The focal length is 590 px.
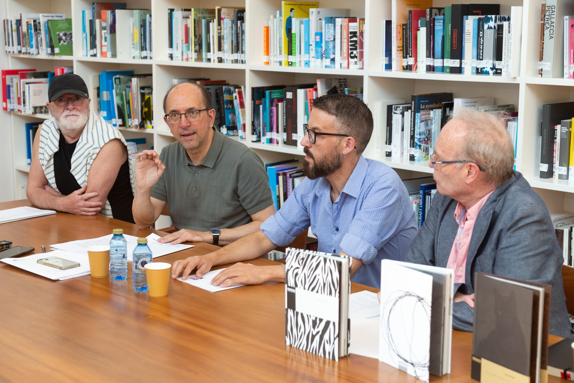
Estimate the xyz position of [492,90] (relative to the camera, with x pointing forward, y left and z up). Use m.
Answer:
(2.75, -0.95, 0.47)

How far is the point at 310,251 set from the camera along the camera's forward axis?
1.29m

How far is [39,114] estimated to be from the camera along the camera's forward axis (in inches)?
188

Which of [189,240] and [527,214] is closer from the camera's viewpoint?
[527,214]

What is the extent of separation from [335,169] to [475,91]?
1.15 metres

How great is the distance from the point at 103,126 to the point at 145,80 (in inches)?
49.0

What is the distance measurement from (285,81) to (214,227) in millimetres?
1243

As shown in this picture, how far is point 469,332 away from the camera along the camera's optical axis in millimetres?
1405

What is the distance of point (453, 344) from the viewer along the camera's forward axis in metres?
1.34

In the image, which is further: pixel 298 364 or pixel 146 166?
pixel 146 166

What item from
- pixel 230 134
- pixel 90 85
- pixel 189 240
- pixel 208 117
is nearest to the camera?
pixel 189 240

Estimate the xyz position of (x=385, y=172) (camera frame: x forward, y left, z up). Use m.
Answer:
(1.98, -0.33, 0.06)

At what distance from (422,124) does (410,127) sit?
0.06 metres

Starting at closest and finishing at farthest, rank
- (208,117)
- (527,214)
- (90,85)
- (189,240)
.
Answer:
(527,214), (189,240), (208,117), (90,85)

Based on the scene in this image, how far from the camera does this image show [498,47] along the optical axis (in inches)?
94.7

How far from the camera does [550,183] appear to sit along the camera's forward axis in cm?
232

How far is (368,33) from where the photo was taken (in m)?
2.75

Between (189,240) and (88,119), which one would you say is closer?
(189,240)

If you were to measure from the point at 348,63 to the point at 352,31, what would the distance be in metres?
0.15

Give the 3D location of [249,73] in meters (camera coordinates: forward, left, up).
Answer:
(3.31, 0.21, 0.66)

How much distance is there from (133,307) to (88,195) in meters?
1.20

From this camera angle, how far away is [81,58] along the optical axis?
436cm

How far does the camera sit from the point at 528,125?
7.81ft
